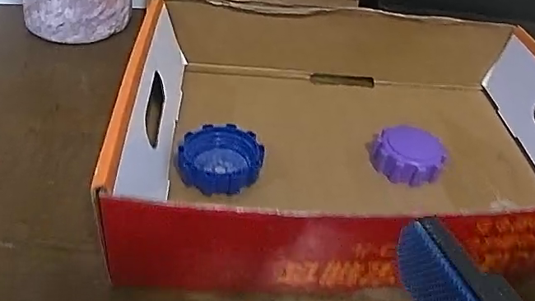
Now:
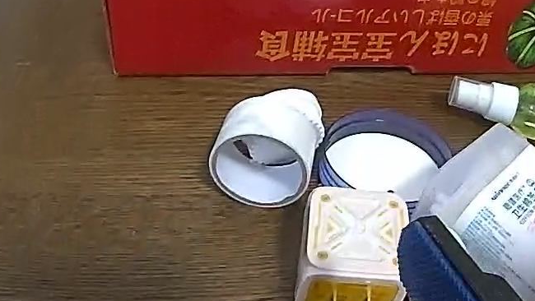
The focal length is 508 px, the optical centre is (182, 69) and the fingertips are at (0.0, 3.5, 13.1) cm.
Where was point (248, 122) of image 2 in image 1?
out of view
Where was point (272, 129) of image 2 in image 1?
out of view
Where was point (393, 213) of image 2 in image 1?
out of view
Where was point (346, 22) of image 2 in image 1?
[387, 255]
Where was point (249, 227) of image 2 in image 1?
out of view
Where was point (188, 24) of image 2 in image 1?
[198, 252]
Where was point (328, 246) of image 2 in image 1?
out of view
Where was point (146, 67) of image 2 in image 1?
[145, 283]
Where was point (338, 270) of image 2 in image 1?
out of view
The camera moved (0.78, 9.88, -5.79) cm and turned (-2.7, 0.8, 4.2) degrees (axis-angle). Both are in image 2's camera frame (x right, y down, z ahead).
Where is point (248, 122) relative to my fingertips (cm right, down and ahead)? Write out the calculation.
Match in image 1: out of view, so can't triangulate
Estimated depth ≈ 20.6 cm
Right of the camera = (x − centre x) × depth / focal length = (248 − 182) × 20.6 / 508 = 2.7 cm
Down from the camera = (y − centre y) × depth / focal length = (122 − 69) × 20.6 / 508 = 2.1 cm
From the fingertips = (right, down, depth) − fingertips = (2.7, 2.1, 20.6) − (0.0, 3.5, 13.1) = (2.7, -1.4, 7.5) cm
Between the fingers? no
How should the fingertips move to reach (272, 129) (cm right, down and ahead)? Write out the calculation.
Match in image 1: out of view, so can't triangulate
Estimated depth ≈ 20.1 cm
Right of the camera = (x − centre x) × depth / focal length = (272 − 182) × 20.1 / 508 = 3.6 cm
Down from the camera = (y − centre y) × depth / focal length = (129 − 69) × 20.1 / 508 = 2.4 cm
From the fingertips = (right, down, depth) − fingertips = (3.6, 2.4, 20.1) − (0.0, 3.5, 13.1) = (3.6, -1.1, 7.0) cm
Between the fingers? no
